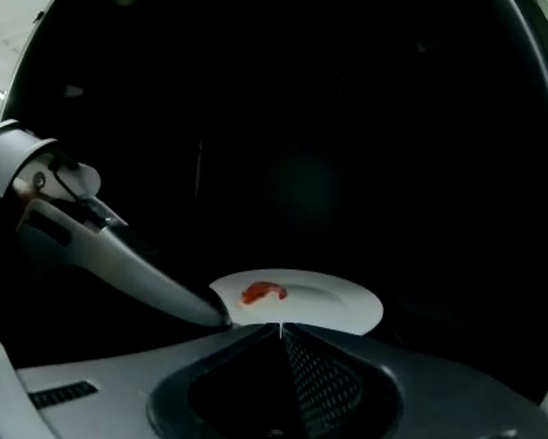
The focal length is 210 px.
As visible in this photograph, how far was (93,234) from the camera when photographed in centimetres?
7.2

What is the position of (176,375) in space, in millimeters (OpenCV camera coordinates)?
(-31, 49, 52)

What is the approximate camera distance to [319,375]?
0.252ft

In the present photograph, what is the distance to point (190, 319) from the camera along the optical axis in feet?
0.273

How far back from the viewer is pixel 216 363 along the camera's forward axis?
0.064 meters

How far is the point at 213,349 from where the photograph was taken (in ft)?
0.230

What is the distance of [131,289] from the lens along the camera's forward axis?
7.6 centimetres

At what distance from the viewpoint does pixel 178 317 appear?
81 mm

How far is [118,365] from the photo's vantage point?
1.97 inches

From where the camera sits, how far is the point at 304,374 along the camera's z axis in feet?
0.282
